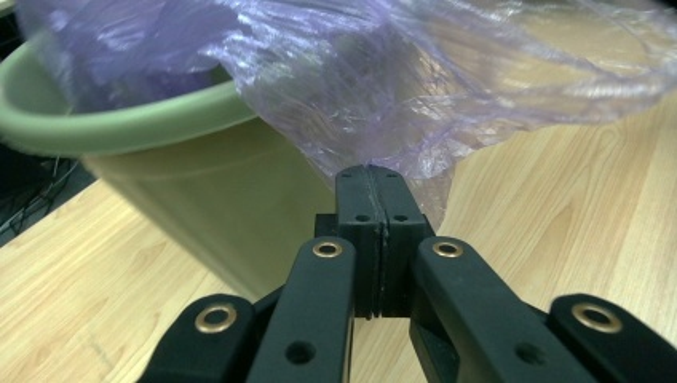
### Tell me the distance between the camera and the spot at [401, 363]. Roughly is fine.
~22 centimeters

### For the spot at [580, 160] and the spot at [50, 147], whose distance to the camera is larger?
the spot at [580, 160]

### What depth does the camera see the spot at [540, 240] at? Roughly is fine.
~26 centimeters

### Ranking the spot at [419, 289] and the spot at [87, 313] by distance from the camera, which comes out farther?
the spot at [87, 313]

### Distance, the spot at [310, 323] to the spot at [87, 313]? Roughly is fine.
~34 centimeters

